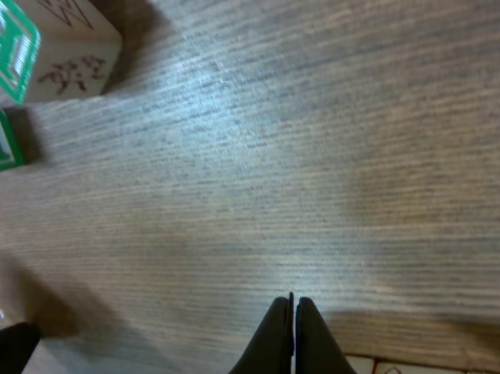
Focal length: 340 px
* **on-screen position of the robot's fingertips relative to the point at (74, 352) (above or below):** above
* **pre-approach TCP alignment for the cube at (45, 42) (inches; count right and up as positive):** (-2.9, 2.7)
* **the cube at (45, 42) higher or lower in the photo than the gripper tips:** higher
